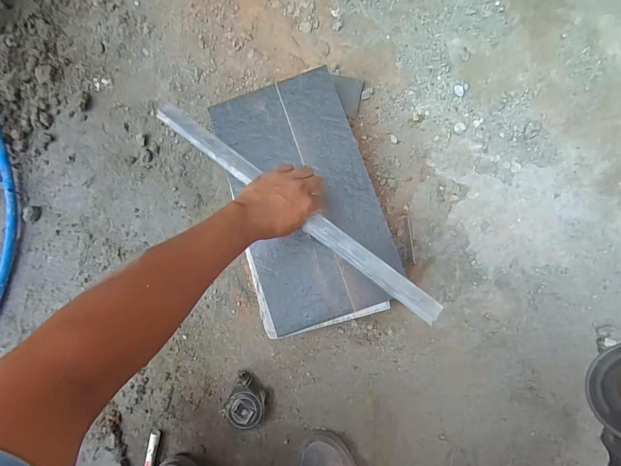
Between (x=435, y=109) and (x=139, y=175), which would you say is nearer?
(x=435, y=109)

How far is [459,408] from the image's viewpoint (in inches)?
22.88

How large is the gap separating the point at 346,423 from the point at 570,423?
36.0 centimetres

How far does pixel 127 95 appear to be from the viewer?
2.372 feet

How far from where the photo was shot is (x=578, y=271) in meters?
0.57

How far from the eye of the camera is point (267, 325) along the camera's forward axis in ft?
1.79

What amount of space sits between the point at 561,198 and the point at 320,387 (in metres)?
0.52

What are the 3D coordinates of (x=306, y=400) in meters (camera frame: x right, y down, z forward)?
(-0.007, 0.292, 0.609)

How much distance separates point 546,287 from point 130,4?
3.241ft

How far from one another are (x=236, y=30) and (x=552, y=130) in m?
0.63

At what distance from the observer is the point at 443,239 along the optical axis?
0.61 m

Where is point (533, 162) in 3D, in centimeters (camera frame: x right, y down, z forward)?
(37.8, -12.0, 59.0)

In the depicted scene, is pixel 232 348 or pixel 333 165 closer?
pixel 333 165

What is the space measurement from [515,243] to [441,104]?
0.27m

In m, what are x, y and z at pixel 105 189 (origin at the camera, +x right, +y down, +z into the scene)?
(-0.416, -0.088, 0.705)

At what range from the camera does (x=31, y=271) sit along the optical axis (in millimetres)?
685

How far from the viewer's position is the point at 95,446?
636 millimetres

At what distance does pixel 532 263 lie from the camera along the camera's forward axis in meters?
0.58

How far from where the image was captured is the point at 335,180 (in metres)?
0.56

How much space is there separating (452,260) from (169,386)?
559mm
